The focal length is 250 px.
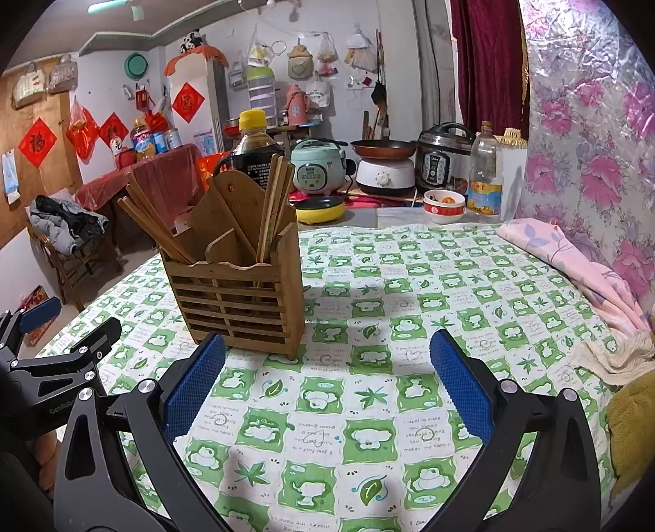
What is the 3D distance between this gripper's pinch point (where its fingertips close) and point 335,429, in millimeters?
123

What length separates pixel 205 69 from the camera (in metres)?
1.662

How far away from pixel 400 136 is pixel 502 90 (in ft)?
5.127

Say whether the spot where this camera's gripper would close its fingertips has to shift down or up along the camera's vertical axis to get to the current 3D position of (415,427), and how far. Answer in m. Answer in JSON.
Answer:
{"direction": "down", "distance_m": 0.108}

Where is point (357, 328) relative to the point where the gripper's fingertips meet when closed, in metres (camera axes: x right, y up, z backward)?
(0.035, -0.046, -0.174)

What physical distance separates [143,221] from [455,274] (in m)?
0.446

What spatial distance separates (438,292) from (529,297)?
0.537 ft

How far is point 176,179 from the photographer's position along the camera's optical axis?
167.2 cm

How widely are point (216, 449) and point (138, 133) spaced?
79.40 inches

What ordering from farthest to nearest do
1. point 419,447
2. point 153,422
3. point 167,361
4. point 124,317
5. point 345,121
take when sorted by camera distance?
point 345,121, point 124,317, point 167,361, point 419,447, point 153,422

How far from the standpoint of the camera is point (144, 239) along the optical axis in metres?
2.044

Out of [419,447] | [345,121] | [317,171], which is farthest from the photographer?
[345,121]

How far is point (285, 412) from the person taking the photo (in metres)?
0.202

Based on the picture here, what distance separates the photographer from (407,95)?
1772 millimetres

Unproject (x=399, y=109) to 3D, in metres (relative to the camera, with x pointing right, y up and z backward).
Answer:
(0.623, 1.336, -1.858)

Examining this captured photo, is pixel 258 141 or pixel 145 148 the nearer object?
pixel 258 141

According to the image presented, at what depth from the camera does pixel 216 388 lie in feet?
0.736

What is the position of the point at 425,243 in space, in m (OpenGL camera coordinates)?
(0.206, 0.038, -0.503)

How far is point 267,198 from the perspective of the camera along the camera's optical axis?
18.2 centimetres

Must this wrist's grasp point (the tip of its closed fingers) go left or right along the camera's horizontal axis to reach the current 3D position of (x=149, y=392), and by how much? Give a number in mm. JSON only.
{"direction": "left", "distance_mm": 59}

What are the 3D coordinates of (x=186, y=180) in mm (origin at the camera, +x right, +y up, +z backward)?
(-1191, 680, -1794)

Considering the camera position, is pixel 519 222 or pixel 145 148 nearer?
pixel 519 222

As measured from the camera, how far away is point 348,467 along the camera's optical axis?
0.150m

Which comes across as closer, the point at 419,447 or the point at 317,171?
the point at 419,447

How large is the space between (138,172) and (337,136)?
180.1 centimetres

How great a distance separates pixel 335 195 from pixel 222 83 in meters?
2.202

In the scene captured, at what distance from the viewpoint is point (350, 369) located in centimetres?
24.7
